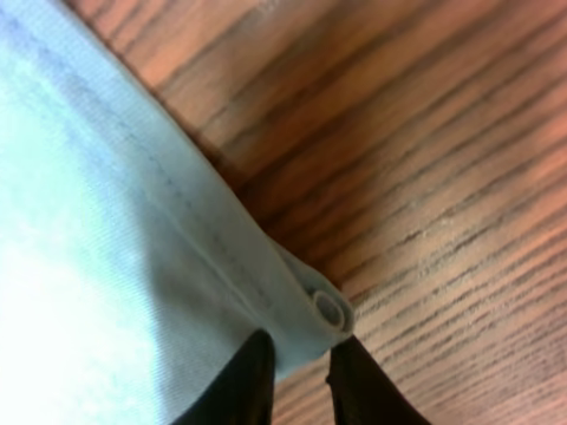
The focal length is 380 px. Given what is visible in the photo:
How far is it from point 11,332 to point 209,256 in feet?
0.20

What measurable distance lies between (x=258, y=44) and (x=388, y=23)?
2.5 centimetres

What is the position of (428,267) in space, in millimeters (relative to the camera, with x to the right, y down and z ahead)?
(35, 13, 92)

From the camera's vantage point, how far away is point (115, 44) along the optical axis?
0.08 m

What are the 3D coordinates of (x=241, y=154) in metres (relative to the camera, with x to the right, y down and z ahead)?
(-0.009, -0.013, 0.084)

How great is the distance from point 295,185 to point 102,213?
45 mm

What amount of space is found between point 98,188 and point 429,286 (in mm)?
81

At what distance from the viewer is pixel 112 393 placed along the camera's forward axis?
0.11m

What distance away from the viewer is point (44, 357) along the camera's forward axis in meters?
0.11

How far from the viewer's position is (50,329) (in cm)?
10.4

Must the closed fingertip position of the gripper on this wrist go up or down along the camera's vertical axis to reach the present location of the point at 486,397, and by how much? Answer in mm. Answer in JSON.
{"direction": "down", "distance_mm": 19}

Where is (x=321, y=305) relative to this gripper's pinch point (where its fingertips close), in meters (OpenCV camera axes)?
(0.005, -0.012, -0.002)

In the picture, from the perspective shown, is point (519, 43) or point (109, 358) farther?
point (109, 358)

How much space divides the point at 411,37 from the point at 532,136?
0.03m

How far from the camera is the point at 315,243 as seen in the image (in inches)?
3.59

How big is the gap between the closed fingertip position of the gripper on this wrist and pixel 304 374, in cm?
1.7

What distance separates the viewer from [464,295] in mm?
94

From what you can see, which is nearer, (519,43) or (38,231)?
(519,43)

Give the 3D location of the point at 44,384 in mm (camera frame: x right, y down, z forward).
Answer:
(-68, 49, 112)

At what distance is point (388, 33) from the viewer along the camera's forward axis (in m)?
0.07

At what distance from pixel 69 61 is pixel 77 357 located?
0.08 meters

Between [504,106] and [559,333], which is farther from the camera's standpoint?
[559,333]

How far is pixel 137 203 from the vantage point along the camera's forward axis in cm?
8.8

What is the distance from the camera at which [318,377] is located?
10.7 cm

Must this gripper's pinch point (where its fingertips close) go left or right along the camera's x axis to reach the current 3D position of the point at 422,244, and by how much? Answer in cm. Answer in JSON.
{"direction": "right", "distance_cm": 2.9}
